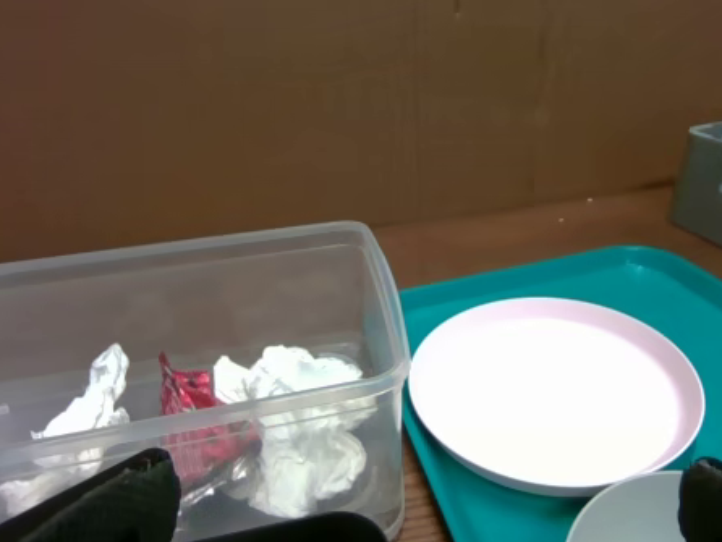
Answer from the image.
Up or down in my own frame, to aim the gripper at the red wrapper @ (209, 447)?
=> Down
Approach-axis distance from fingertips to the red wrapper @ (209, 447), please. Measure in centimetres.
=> ~10.0 centimetres
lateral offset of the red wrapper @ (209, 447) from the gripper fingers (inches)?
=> Left by 3.7 inches
